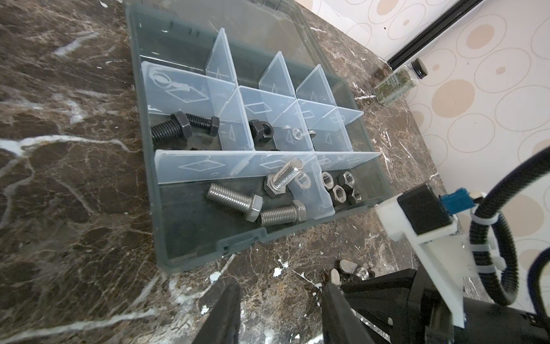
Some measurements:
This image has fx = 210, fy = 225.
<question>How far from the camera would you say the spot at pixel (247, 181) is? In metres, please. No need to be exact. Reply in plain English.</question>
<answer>The spot at pixel (247, 181) lies at roughly 0.23 metres from the camera.</answer>
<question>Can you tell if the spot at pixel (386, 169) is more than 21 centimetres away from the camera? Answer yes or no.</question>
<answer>Yes.</answer>
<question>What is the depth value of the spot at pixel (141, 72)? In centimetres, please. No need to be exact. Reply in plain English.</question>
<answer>The depth of the spot at pixel (141, 72) is 16 centimetres.</answer>
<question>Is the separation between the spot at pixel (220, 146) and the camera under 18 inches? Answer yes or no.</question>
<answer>Yes.</answer>
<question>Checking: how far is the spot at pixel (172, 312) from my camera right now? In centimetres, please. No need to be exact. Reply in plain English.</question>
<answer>Measured from the camera, the spot at pixel (172, 312) is 16 centimetres away.</answer>
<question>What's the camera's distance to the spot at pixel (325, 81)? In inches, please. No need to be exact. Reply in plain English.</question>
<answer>The range from the camera to the spot at pixel (325, 81) is 11 inches.</answer>
